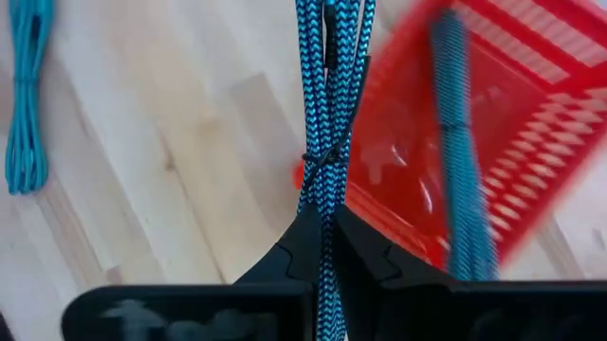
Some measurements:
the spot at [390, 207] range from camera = 21 cm.
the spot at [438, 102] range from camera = 18 cm.
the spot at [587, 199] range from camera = 19 cm.
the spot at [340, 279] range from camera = 9 cm.
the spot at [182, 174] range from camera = 23 cm.
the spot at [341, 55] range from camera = 10 cm.
